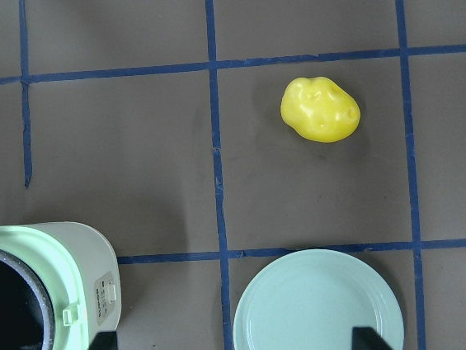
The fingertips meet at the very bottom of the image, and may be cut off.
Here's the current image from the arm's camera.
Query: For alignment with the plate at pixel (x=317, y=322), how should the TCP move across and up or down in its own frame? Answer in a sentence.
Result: Shift 126 millimeters to the right and 122 millimeters down.
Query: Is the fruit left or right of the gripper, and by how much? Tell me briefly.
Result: Around 118 millimeters to the right.
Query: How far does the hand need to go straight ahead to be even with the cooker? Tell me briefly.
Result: Close to 194 millimeters.
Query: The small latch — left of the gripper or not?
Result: yes
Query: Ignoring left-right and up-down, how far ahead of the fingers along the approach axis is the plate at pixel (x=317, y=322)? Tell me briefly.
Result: Something like 298 millimeters.
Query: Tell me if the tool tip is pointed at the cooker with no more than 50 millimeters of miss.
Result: no
